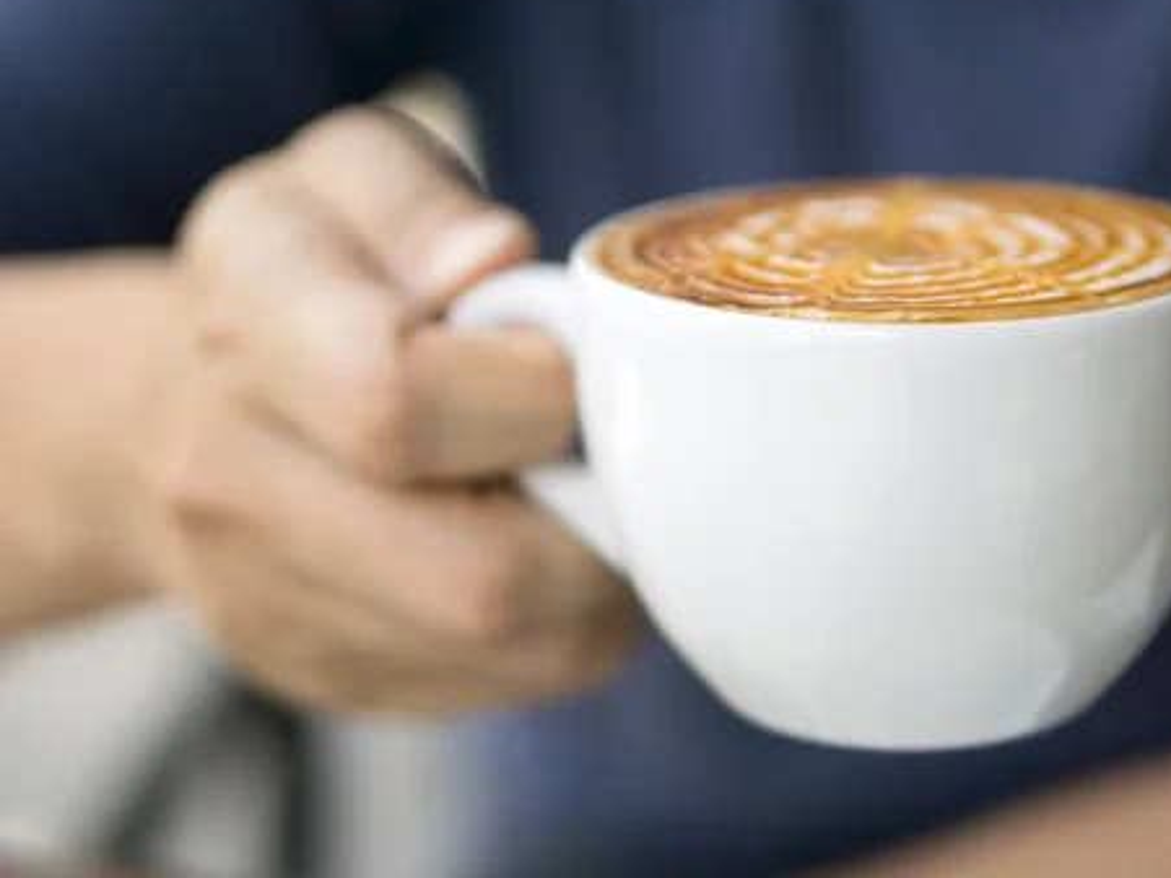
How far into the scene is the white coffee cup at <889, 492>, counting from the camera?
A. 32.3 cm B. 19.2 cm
A
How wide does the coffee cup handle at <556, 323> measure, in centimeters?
2.0 cm
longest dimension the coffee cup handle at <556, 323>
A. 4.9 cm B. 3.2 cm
A
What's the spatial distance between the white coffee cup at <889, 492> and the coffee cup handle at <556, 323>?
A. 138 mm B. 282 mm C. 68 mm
C
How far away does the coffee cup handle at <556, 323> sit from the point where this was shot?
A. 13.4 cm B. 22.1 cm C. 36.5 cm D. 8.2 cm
C
